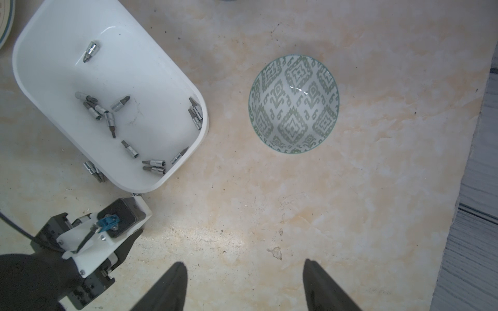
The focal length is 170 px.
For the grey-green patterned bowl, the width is 12.0 cm.
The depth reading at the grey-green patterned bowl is 26.8 cm.
